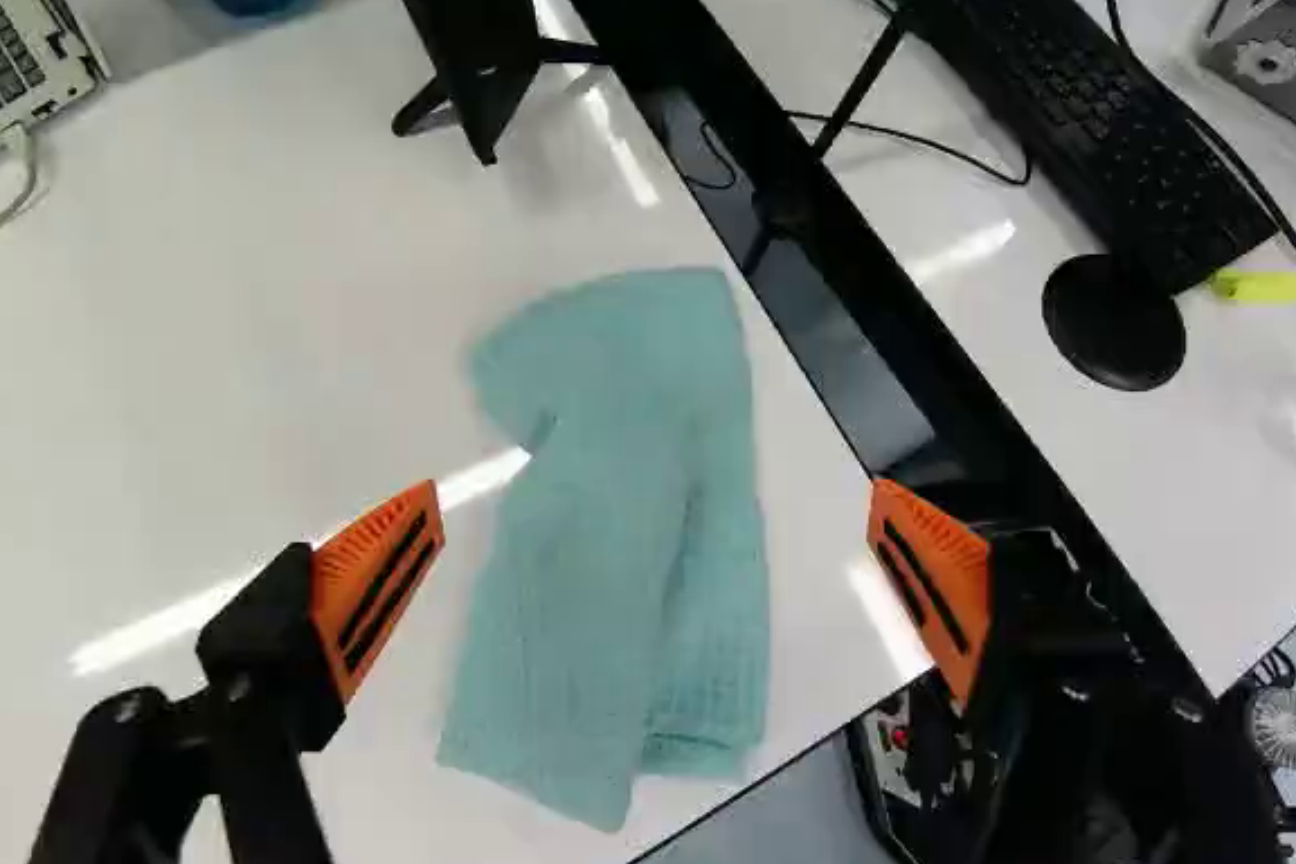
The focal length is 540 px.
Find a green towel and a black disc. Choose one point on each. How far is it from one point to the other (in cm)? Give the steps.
Green towel: at (617, 628), depth ≈ 26.0 cm
Black disc: at (1117, 329), depth ≈ 32.4 cm
Offset in the image plane ≈ 33.5 cm
Depth offset = 32.4 − 26.0 = 6.4 cm
Total distance = √(offset in the image plane² + depth offset²) = √(33.5² + 6.4²) = 34.1 cm
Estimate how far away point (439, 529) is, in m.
0.188
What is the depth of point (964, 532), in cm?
14.2
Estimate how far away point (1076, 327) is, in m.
0.324
